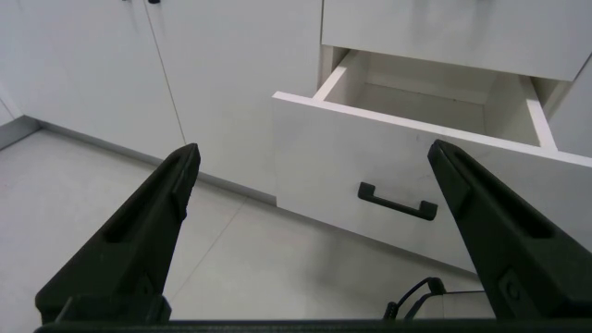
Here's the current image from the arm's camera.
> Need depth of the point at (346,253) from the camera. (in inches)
32.1
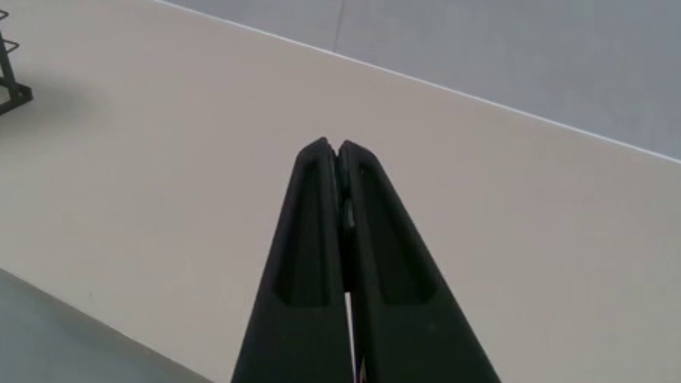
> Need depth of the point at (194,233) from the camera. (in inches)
16.3
